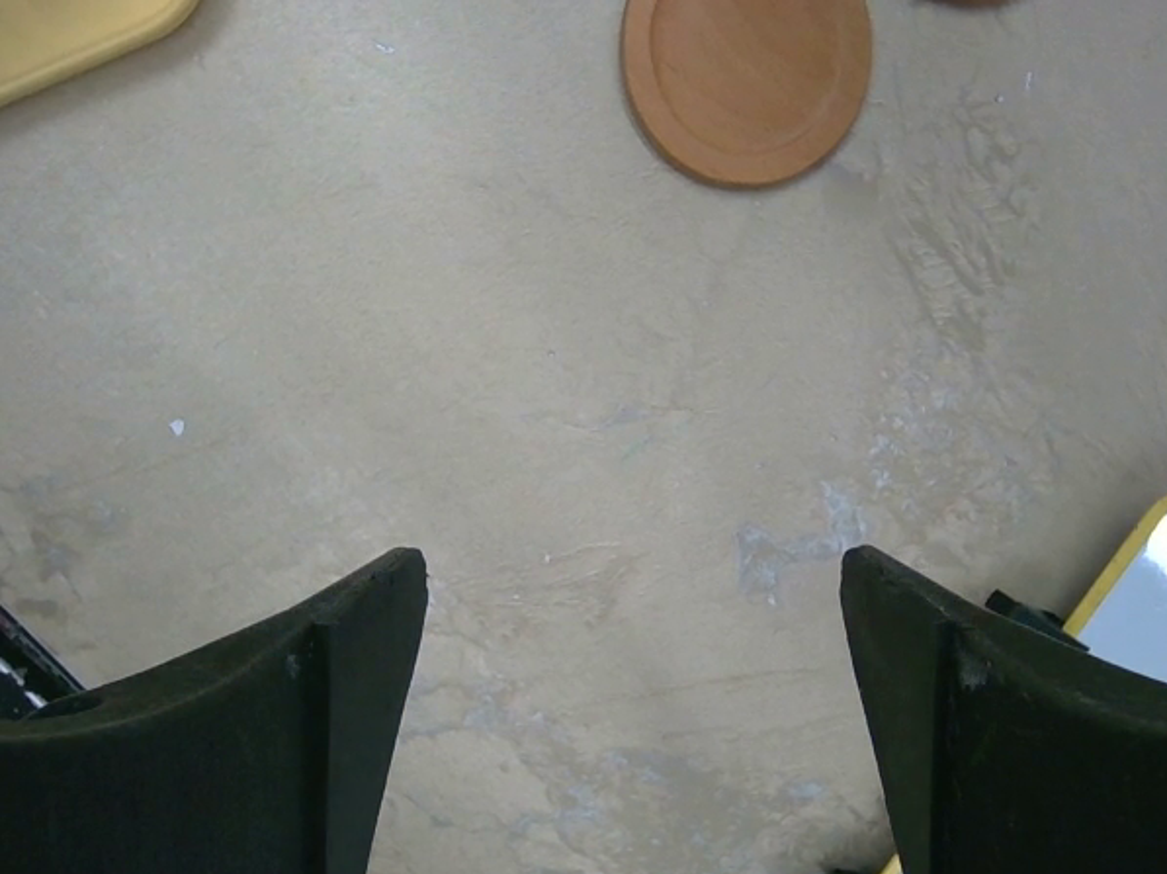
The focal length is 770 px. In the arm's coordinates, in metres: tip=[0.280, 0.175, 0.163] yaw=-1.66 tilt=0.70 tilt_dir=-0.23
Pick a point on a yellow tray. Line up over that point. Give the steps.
Yellow tray: at (53, 40)
Where the gripper would land: (588, 443)
Offset right in the picture ~ -0.171 m
Offset up in the picture ~ 0.136 m
Picture right, in the arm's axes = (cos(yaw), sin(yaw)) = (cos(-1.66), sin(-1.66)) = (-0.089, -0.996)
Picture up, in the arm's axes = (-sin(yaw), cos(yaw)) = (0.996, -0.089)
Move = offset right * picture right + offset up * picture up = -0.171 * (-0.089, -0.996) + 0.136 * (0.996, -0.089) = (0.151, 0.158) m
Target = tip + move = (0.280, 0.175) + (0.151, 0.158) = (0.431, 0.333) m
Distance to move = sqrt(0.151**2 + 0.158**2) = 0.219 m
Already lined up (within 0.02 m)? 0.219 >= 0.02, so no
